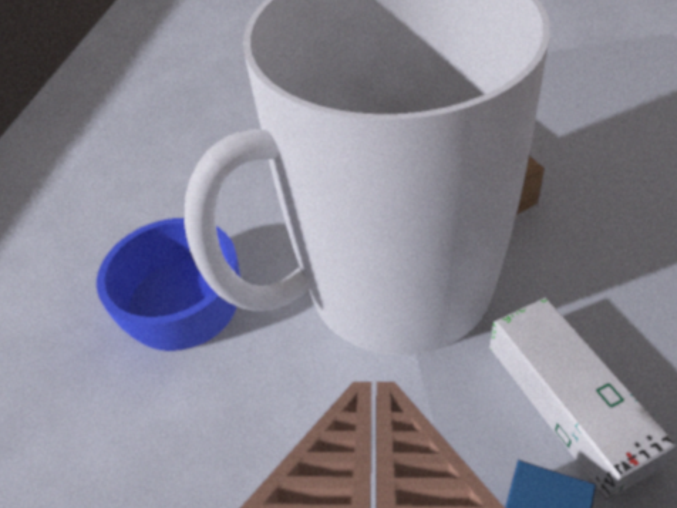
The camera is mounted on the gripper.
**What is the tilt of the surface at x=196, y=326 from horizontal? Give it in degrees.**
84

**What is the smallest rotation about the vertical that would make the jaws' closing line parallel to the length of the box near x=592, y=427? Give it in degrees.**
62

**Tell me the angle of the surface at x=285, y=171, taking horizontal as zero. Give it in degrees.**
89

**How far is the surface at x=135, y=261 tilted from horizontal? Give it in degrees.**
82

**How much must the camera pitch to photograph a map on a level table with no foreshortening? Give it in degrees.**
42

